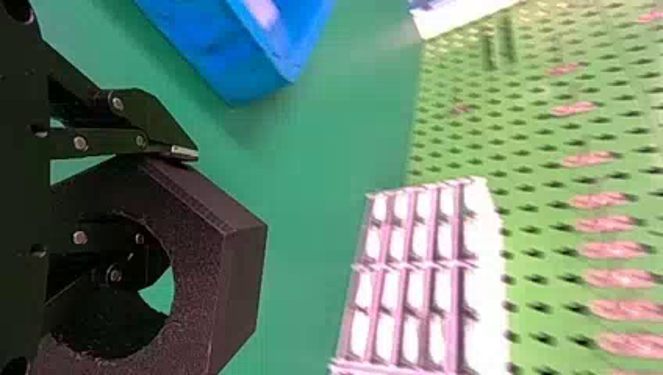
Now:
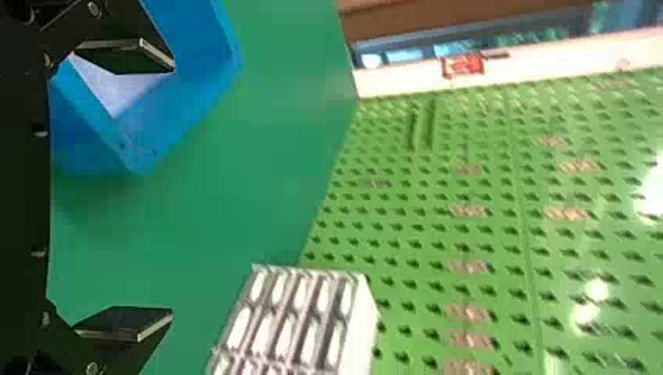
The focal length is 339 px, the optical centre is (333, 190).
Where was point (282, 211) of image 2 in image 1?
[381, 147]
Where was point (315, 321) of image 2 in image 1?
[444, 222]
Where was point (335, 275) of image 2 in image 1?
[453, 183]
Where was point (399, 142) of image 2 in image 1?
[478, 67]
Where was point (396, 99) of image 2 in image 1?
[463, 28]
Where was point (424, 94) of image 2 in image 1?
[493, 15]
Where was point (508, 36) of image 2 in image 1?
out of view
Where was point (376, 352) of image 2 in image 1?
[504, 255]
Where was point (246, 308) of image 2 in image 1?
[373, 228]
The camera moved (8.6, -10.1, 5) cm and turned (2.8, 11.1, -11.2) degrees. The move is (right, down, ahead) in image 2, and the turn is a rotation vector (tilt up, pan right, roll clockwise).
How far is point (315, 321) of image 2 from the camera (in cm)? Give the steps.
Same point in image 1: (444, 222)
Lens distortion: small
Without the rotation = (444, 222) rotated by (-2.8, -11.1, 11.2) degrees = (366, 251)
Shift in y = 251 - 321 = -70 px
Pixels from centre = 251 - 190 = 61 px
Depth = (focal length * move down - pixels from centre * move ahead) / shift = (339 * (-10.1) - 61 * 5) / (-70) = (-3423.9 - 305) / (-70) = -3728.9 / (-70) = 53.3 cm
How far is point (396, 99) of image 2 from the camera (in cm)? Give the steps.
Same point in image 1: (463, 28)
Lens distortion: small
Without the rotation = (463, 28) rotated by (-2.8, -11.1, 11.2) degrees = (415, 76)
Shift in y = 76 - 99 = -23 px
Pixels from centre = 76 - 190 = -114 px
Depth = (focal length * move down - pixels from centre * move ahead) / shift = (339 * (-10.1) - (-114) * 5) / (-23) = (-3423.9 - (-570)) / (-23) = -2853.9 / (-23) = 124.1 cm
